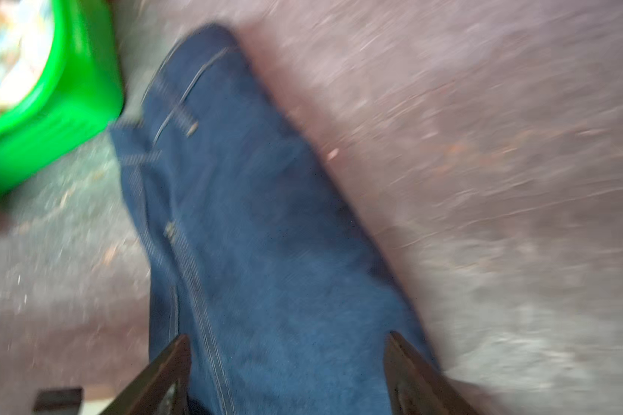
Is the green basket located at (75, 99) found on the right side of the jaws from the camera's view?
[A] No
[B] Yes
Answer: A
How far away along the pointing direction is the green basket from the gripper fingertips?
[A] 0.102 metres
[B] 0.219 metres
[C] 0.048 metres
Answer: B
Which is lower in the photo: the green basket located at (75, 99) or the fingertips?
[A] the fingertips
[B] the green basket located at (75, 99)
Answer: A
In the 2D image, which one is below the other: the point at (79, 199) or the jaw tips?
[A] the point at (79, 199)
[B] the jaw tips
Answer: B
